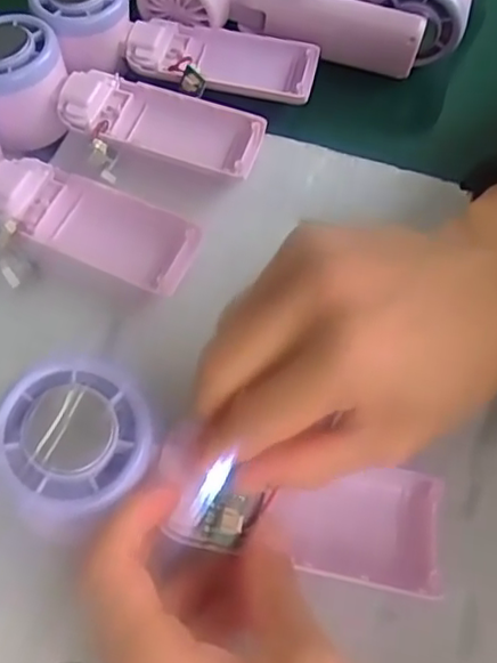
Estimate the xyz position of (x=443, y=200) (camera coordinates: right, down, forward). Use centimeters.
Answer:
(9.9, -6.9, 36.1)

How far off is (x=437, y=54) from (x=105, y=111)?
19.6cm

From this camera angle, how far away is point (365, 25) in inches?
14.82

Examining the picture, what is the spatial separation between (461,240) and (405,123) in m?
0.169

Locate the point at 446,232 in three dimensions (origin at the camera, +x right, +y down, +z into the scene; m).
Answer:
(0.072, -0.037, 0.260)

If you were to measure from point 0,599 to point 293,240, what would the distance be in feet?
0.566

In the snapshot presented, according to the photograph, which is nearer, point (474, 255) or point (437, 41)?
point (474, 255)

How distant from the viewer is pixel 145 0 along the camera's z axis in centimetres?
39.2

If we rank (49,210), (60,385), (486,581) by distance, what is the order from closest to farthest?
(60,385), (486,581), (49,210)

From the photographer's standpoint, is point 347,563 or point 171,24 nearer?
point 347,563

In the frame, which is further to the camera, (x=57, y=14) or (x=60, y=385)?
(x=57, y=14)

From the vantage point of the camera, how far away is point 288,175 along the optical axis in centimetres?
36.1

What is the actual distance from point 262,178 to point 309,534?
0.177 meters

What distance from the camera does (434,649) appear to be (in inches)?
10.56

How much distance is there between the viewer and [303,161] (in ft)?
1.191

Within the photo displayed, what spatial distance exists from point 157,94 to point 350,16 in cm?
11.7

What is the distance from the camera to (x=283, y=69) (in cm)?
39.6

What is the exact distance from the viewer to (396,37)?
377mm

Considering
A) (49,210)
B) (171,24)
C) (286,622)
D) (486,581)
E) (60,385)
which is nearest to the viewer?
(286,622)

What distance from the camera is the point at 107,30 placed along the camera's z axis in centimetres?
36.1

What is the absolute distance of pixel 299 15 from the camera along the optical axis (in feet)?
1.248

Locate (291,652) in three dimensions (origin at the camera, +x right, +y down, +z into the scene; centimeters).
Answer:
(1.1, 8.9, 21.4)

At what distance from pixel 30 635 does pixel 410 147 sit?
297 mm
